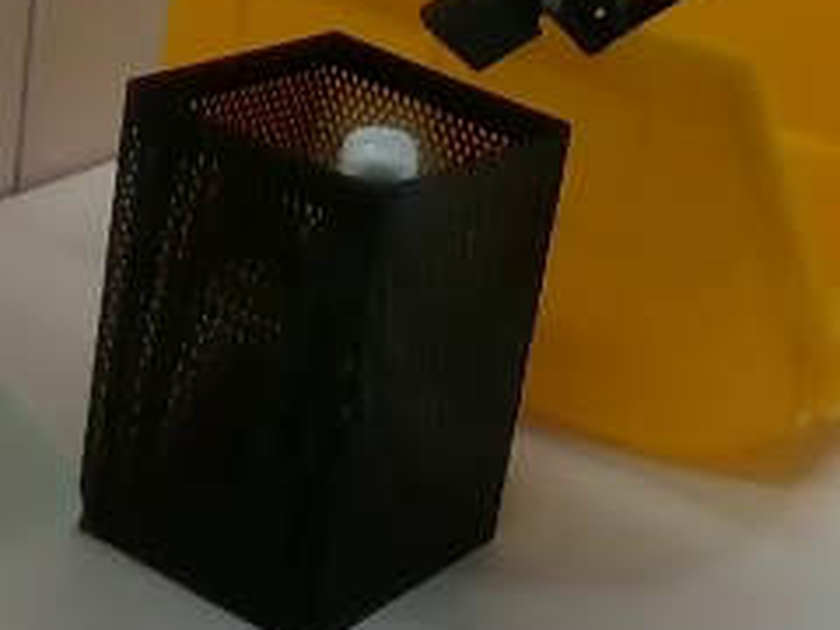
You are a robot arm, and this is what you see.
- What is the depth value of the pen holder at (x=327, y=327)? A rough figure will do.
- ~44 centimeters
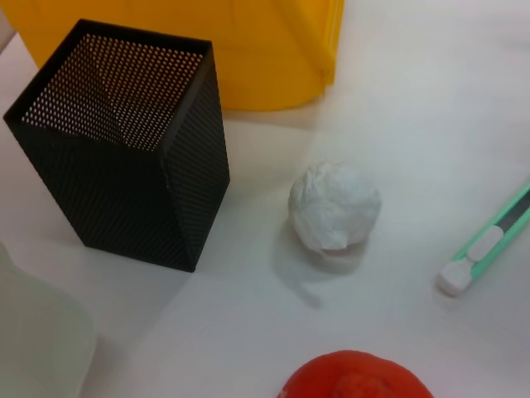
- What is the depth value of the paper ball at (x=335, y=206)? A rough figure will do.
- ~27 centimeters
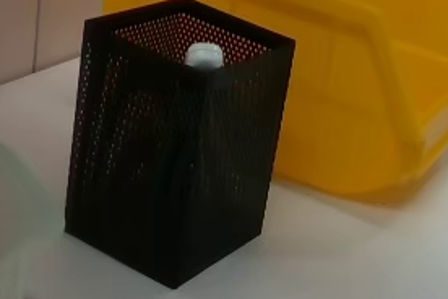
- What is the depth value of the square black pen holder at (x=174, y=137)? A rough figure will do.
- ~43 centimeters
